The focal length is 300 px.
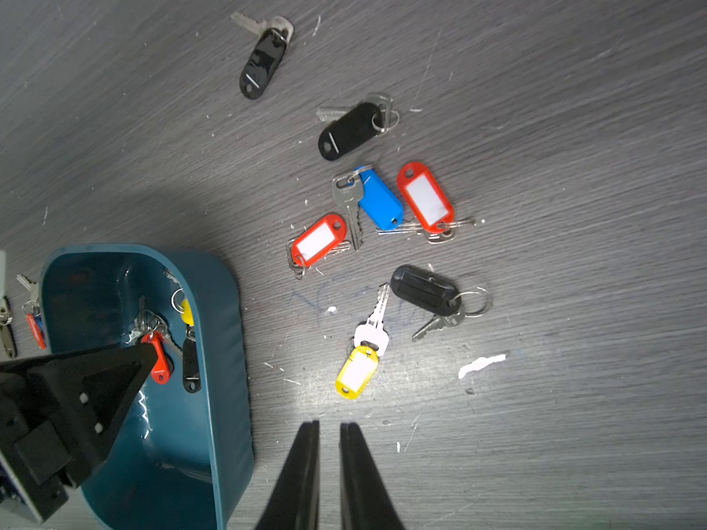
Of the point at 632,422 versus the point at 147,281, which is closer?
the point at 632,422

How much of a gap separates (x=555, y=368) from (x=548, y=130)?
0.140 meters

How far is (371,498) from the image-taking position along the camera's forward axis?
63mm

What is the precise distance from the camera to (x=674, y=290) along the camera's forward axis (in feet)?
0.585

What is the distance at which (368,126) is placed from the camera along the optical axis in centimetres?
20.5

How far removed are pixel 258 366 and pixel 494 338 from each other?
0.198m

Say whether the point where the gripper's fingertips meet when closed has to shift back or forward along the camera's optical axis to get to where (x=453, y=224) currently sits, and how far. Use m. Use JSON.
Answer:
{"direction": "forward", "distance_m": 0.088}

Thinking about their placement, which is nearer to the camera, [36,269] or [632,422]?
[632,422]

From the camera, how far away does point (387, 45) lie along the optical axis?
19.8 centimetres

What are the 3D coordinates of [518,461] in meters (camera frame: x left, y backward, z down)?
(-0.116, -0.217, 0.130)

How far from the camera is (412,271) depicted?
0.705 ft

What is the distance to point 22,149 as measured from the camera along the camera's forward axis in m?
0.316

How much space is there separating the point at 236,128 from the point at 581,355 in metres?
0.290

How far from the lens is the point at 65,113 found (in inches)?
11.36

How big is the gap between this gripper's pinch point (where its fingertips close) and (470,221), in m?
0.140

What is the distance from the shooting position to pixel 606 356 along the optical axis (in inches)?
7.58

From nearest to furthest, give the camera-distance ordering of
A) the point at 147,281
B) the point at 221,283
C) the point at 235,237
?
the point at 221,283 → the point at 235,237 → the point at 147,281

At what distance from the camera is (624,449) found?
19.8 centimetres

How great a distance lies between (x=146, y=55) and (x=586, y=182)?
1.146 feet

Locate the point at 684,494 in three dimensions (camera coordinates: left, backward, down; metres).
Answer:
(-0.201, -0.192, 0.131)

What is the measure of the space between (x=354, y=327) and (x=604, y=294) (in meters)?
0.161

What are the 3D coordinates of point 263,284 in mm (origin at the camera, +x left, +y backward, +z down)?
(79, -253, 16)

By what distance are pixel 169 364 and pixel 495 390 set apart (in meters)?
0.289

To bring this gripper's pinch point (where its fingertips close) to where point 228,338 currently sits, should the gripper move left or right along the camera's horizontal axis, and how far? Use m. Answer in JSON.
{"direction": "left", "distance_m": 0.093}

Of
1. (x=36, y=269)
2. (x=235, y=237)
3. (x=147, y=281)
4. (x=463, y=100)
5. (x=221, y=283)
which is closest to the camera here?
(x=463, y=100)

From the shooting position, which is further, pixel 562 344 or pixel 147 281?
pixel 147 281

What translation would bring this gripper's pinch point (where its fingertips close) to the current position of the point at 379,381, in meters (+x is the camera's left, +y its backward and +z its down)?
(-0.024, -0.142, 0.035)
